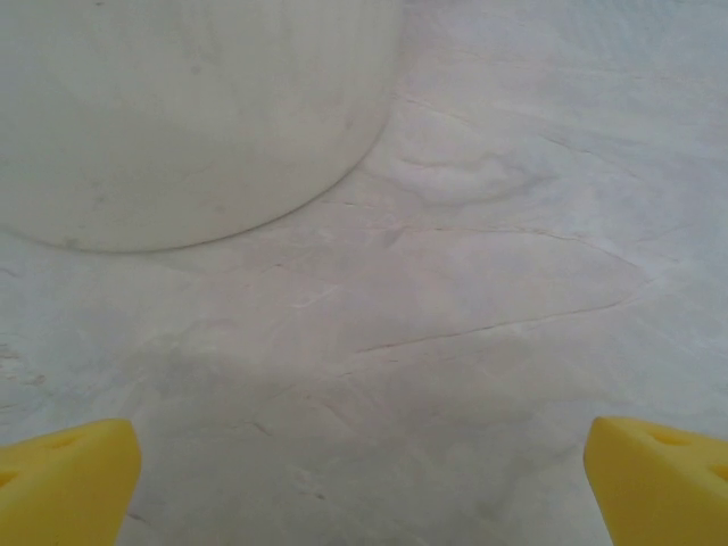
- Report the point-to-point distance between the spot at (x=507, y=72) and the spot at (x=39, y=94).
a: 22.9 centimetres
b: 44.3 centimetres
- a
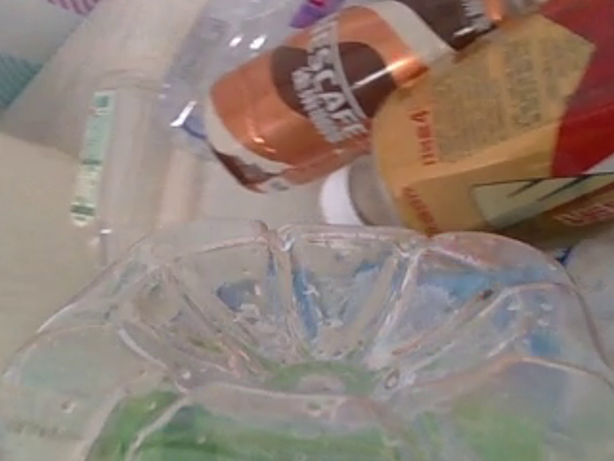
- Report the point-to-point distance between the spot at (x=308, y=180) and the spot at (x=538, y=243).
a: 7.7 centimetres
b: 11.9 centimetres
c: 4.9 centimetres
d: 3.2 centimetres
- b
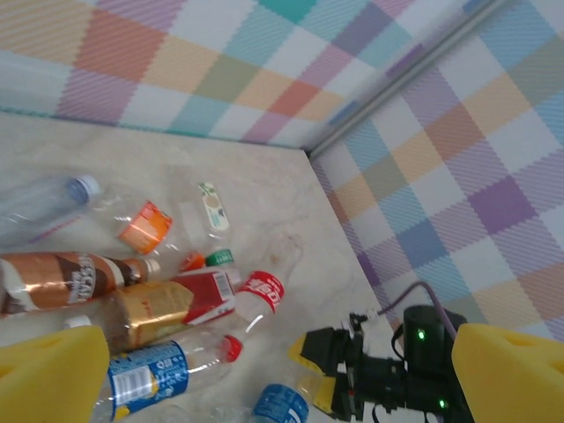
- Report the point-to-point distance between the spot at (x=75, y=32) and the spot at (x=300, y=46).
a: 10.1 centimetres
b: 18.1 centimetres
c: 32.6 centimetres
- c
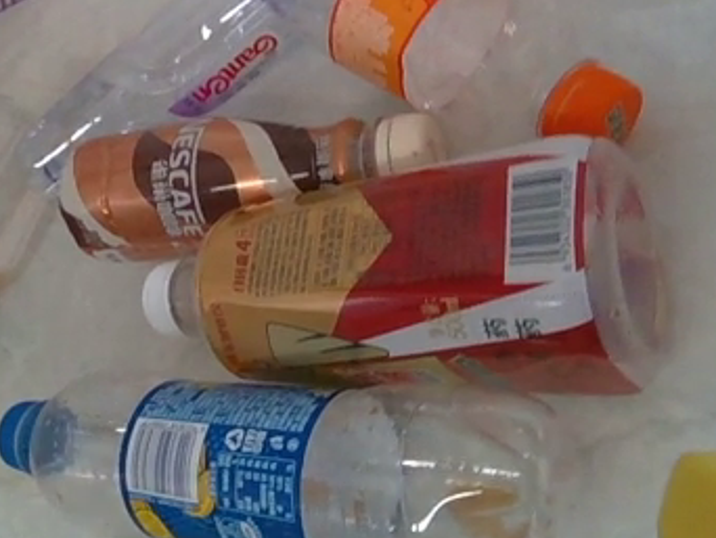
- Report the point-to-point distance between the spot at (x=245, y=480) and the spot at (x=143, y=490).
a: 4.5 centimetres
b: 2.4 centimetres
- a
